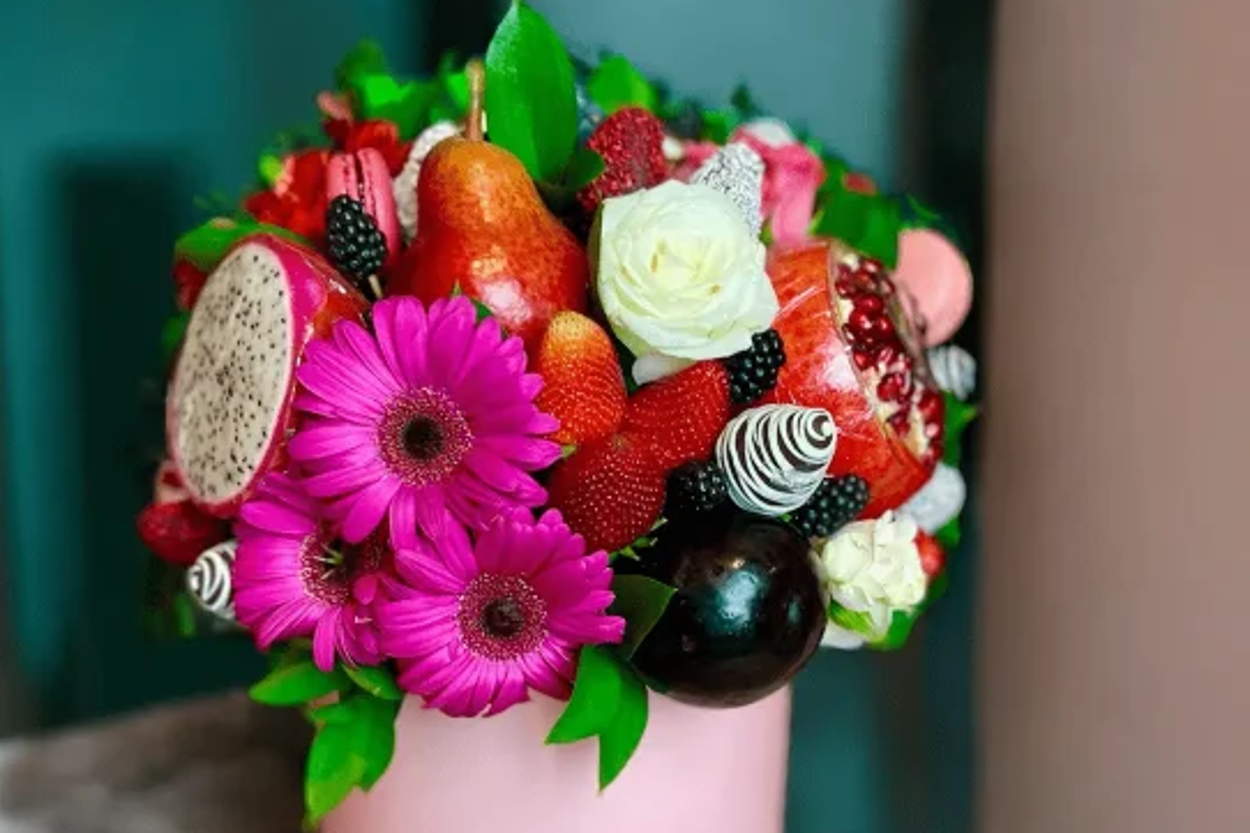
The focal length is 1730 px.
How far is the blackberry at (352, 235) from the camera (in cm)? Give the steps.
Edges: (329, 201), (381, 274)
True span ≈ 3.6 cm
Apparent span = √((381 - 329)² + (274 - 201)²) = 90 px
Distance = focal length × true span / apparent span = 1730 × 3.6 / 90 = 69.2 cm
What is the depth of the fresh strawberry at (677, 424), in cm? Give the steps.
Edges: (624, 429), (728, 384)
True span ≈ 4.3 cm
Apparent span = √((728 - 624)² + (429 - 384)²) = 113 px
Distance = focal length × true span / apparent span = 1730 × 4.3 / 113 = 65.8 cm
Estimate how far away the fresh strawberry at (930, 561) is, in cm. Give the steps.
Edges: (920, 530), (934, 582)
True span ≈ 2.4 cm
Apparent span = √((934 - 920)² + (582 - 530)²) = 54 px
Distance = focal length × true span / apparent span = 1730 × 2.4 / 54 = 76.9 cm
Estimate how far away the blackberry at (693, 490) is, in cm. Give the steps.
Edges: (666, 495), (727, 495)
True span ≈ 2.4 cm
Apparent span = 727 - 666 = 61 px
Distance = focal length × true span / apparent span = 1730 × 2.4 / 61 = 68.1 cm
